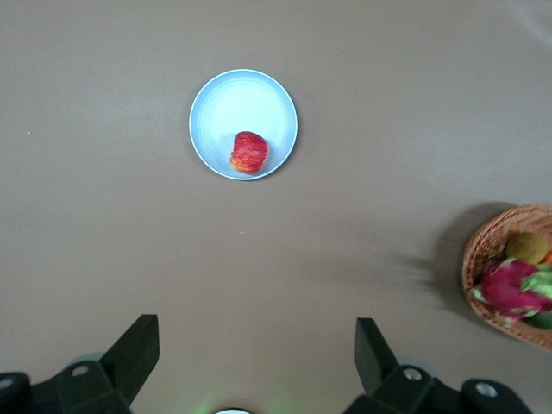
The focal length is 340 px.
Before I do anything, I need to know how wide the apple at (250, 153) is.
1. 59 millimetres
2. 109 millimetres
1
